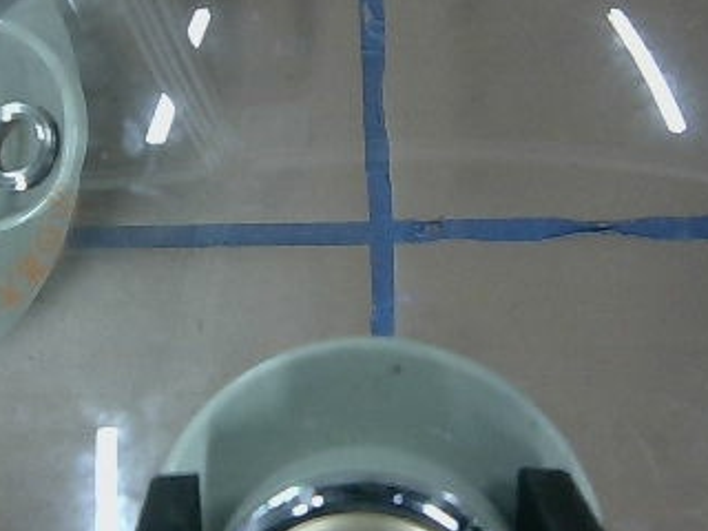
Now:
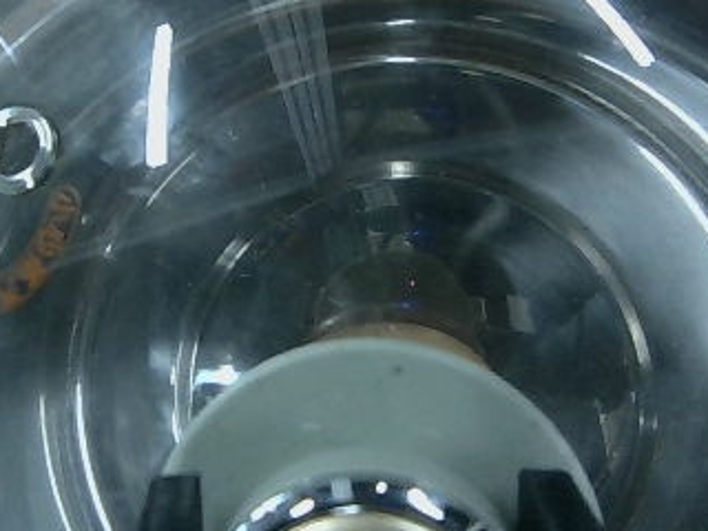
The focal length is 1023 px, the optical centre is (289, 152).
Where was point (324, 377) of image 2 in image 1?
moved
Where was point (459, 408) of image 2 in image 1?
moved
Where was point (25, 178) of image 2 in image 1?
moved
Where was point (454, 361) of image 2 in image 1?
moved
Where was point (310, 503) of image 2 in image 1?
moved
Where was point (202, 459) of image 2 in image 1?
moved
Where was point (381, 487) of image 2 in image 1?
moved
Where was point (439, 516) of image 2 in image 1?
moved
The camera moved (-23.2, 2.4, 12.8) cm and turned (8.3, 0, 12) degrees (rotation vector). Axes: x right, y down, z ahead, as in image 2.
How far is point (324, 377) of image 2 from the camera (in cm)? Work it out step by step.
Same point in image 1: it moved, so can't triangulate
Estimated depth ≈ 16.0 cm
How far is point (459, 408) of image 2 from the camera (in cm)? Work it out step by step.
Same point in image 1: it moved, so can't triangulate
Estimated depth ≈ 15.7 cm
